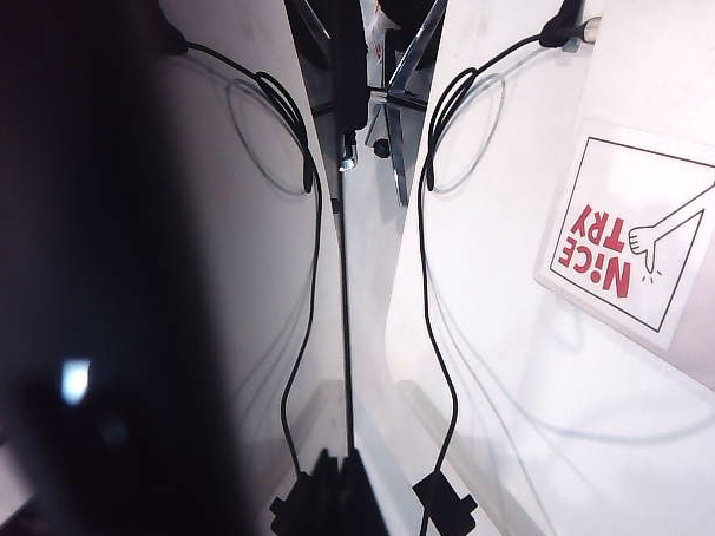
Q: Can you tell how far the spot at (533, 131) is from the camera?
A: Close to 344 mm.
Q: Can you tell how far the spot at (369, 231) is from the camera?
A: Close to 2385 mm.
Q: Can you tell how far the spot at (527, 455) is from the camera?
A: Close to 348 mm.
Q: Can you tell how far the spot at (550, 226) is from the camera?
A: Close to 311 mm.
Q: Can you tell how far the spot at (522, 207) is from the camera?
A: Close to 352 mm.
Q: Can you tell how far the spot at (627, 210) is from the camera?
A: Close to 260 mm.
